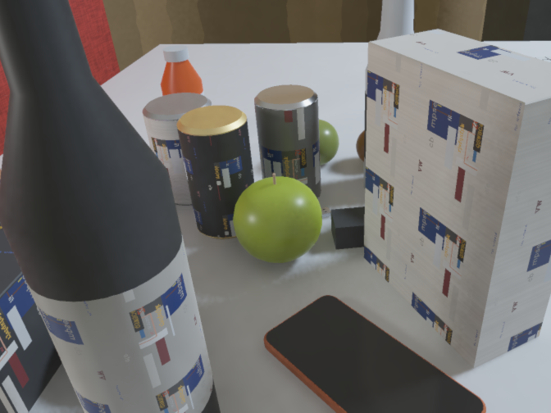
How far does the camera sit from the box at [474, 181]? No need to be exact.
303 millimeters
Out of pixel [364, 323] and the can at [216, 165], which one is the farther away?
the can at [216, 165]
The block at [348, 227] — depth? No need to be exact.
478 millimeters
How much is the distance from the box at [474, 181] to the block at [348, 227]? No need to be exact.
186 millimeters
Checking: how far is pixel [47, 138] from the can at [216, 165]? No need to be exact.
269 millimeters
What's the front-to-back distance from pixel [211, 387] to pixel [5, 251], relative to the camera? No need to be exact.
56 millimeters
